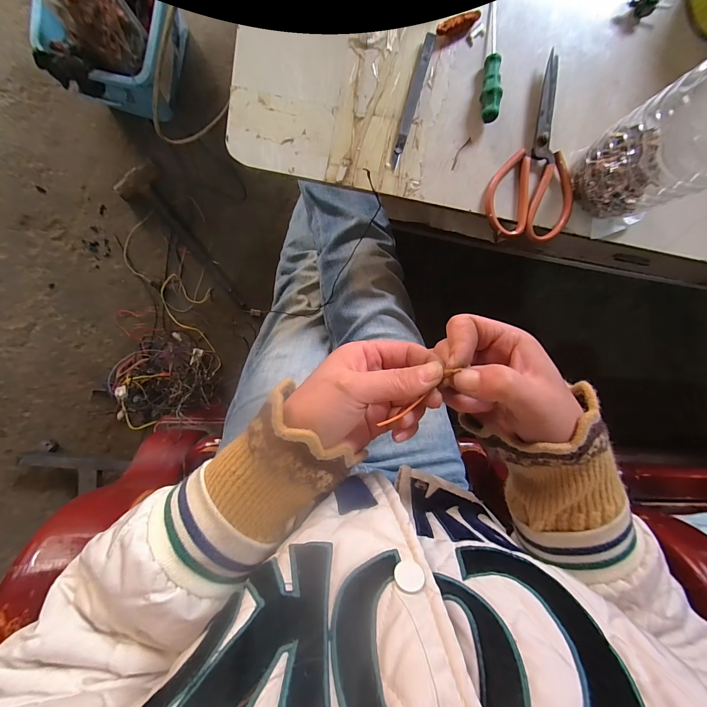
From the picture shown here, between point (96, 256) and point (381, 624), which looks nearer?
point (381, 624)

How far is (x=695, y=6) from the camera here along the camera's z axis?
0.371 meters

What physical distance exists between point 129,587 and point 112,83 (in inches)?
31.05

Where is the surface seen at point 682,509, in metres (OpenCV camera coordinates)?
(0.639, 0.302, 0.627)

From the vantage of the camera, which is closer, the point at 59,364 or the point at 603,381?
the point at 59,364

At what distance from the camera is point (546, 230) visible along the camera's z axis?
398 millimetres

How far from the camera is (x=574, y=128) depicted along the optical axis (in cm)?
38.6

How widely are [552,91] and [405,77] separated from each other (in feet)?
0.551

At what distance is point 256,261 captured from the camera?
0.777m

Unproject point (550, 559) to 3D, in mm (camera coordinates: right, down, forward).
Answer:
(154, 161, 253)

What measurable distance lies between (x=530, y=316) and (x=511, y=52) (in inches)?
25.71

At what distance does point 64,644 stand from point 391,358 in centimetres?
26.4

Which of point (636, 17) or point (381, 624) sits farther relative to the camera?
point (636, 17)

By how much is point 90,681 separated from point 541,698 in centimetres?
23.9

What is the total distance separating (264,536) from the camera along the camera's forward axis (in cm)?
21.6

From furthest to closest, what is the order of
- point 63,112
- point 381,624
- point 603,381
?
point 603,381, point 63,112, point 381,624

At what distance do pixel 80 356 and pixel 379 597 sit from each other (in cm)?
90.5

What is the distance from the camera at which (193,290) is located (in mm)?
766

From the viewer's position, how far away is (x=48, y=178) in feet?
2.344

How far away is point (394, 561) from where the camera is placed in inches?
6.70

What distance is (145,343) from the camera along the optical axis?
73.8cm

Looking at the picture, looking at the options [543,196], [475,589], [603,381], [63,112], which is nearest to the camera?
[475,589]

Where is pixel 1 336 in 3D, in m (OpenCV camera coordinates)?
(-0.811, -0.039, 0.744)
